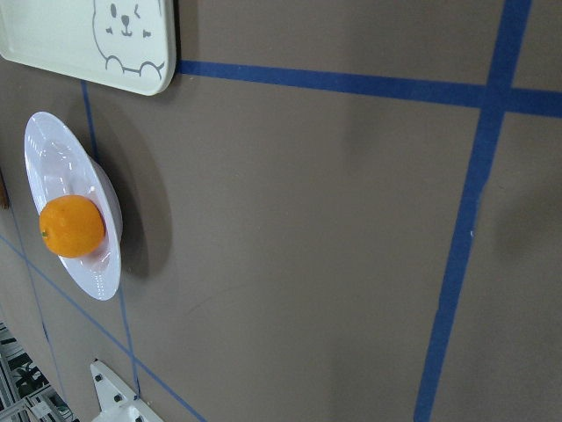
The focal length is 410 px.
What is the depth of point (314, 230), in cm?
26.5
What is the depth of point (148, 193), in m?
0.395
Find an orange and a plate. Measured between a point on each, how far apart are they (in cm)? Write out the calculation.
Orange: pixel (71, 221), depth ~ 44.7 cm
Plate: pixel (59, 167), depth ~ 48.7 cm
Offset across the image ~ 7.3 cm
Depth offset = 48.7 - 44.7 = 4.0 cm
Distance = sqrt(offset across the image**2 + depth offset**2) = sqrt(7.3**2 + 4.0**2) = 8.3 cm
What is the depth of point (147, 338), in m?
0.510
